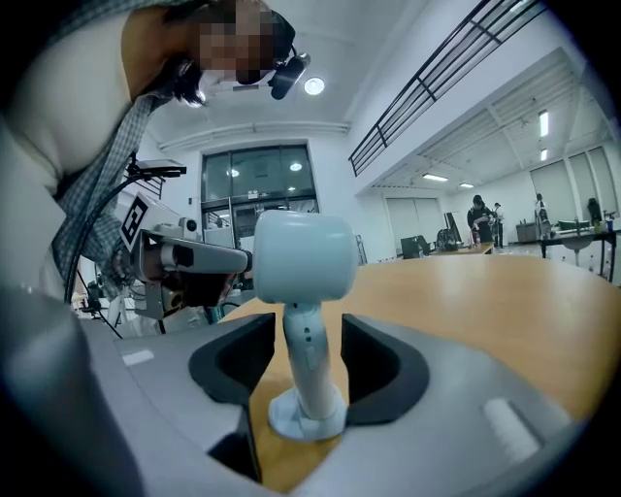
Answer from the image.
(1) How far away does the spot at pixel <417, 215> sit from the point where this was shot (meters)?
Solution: 4.1 meters.
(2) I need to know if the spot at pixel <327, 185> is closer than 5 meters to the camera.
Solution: Yes.
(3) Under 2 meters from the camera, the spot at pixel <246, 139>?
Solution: No.
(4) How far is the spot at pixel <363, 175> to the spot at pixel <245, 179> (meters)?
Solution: 2.9 meters.
